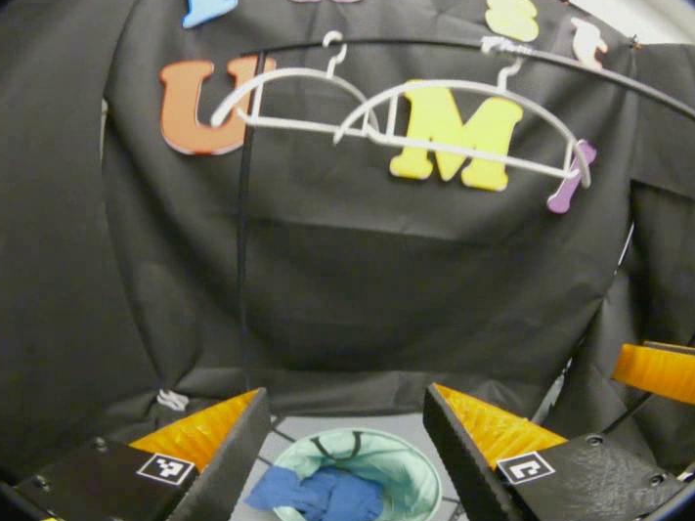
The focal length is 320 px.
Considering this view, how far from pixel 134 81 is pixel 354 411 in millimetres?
1373

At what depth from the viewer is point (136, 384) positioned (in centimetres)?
74.7

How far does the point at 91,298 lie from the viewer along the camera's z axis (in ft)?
1.98

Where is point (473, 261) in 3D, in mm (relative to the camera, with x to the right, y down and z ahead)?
(348, 4, 816)

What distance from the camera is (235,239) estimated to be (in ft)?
2.52

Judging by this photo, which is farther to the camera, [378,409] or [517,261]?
[378,409]

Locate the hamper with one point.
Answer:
(415, 478)

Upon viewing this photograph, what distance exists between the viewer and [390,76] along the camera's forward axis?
607 millimetres

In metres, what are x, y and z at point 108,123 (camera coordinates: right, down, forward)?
(-0.621, -0.401, 0.559)

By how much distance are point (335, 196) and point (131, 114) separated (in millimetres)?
595

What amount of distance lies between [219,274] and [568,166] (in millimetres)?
1006

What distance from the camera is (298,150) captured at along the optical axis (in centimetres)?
67.8

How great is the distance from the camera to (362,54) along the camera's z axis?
1.898ft

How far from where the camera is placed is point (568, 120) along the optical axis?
1.977 feet

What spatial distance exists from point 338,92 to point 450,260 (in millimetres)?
563

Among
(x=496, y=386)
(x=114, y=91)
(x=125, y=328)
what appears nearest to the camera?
(x=114, y=91)

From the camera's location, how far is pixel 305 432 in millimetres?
966

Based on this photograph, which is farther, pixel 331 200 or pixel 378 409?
pixel 378 409
